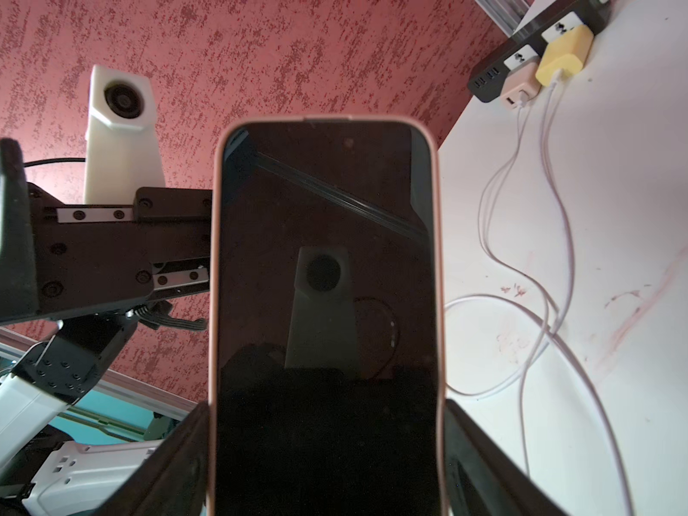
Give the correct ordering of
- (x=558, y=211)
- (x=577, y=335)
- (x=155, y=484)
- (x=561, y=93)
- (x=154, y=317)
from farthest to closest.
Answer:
(x=561, y=93) → (x=558, y=211) → (x=577, y=335) → (x=154, y=317) → (x=155, y=484)

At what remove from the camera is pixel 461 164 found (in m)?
0.457

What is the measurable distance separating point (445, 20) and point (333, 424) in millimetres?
664

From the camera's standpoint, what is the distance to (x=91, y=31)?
427 millimetres

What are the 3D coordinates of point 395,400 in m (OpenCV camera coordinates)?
(0.016, 0.041, 0.092)

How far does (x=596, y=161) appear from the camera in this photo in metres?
0.277

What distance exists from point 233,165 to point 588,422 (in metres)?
0.254

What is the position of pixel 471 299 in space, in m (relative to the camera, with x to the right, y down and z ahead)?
(0.134, 0.041, 0.322)

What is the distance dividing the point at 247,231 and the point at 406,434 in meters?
0.077

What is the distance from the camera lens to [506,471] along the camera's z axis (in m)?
0.069

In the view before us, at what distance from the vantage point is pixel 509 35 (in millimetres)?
567

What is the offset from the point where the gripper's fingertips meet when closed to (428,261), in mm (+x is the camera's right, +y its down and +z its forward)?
(34, -48, 0)

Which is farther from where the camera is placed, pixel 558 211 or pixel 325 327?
pixel 558 211

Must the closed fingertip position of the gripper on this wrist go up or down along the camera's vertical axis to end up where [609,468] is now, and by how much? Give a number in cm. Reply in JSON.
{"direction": "down", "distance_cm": 6.5}

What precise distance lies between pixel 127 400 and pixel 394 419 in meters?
0.764

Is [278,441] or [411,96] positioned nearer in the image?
[278,441]

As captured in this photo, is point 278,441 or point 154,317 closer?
point 278,441

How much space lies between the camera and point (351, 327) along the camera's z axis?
0.093 metres

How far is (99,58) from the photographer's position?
439 mm

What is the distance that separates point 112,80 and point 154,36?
1.330 ft

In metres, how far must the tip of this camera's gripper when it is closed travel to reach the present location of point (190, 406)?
0.731

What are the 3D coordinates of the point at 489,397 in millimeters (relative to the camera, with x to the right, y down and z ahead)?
(123, 110, 260)

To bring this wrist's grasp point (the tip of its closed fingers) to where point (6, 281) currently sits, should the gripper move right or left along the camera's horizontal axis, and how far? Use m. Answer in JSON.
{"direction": "left", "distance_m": 0.126}

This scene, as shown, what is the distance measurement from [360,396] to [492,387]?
0.714 ft

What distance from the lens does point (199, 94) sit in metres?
0.485

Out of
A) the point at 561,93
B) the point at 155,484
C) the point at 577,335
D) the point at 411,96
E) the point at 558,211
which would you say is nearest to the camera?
the point at 155,484

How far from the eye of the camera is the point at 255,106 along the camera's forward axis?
0.511 metres
